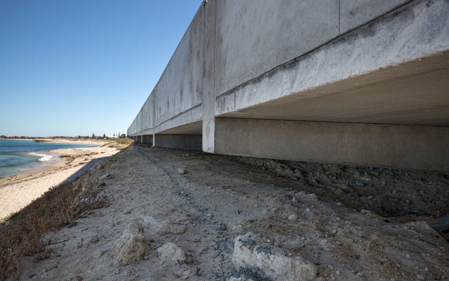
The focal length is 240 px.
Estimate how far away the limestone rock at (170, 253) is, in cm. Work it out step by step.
Opposite edges: (157, 250), (186, 254)
True size ≈ 33.6 cm
Apparent size = √((186 - 157)² + (254 - 250)²) = 29 px
Distance = focal length · true size / apparent size = 240 · 33.6 / 29 = 278.1 cm
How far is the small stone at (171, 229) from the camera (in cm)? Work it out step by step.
Opposite edges: (159, 229), (187, 228)
True size ≈ 38.6 cm
Apparent size = √((187 - 159)² + (229 - 228)²) = 28 px
Distance = focal length · true size / apparent size = 240 · 38.6 / 28 = 330.9 cm
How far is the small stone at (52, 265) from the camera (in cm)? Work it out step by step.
Opposite edges: (43, 270), (58, 263)
True size ≈ 21.8 cm
Apparent size = √((58 - 43)² + (270 - 263)²) = 17 px
Distance = focal length · true size / apparent size = 240 · 21.8 / 17 = 307.8 cm
